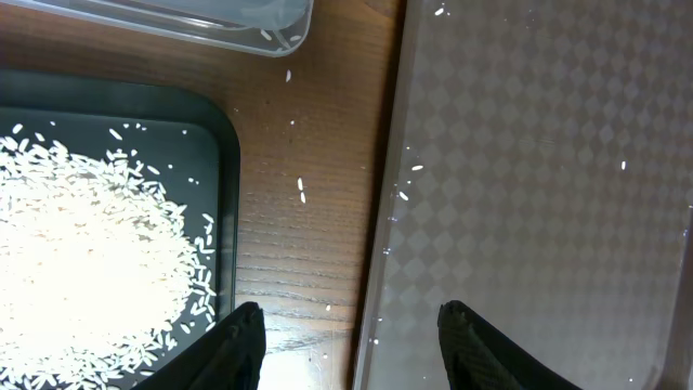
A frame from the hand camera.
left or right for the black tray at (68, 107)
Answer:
left
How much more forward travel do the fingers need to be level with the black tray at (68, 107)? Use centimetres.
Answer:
9.0
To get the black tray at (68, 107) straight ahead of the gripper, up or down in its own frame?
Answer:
up
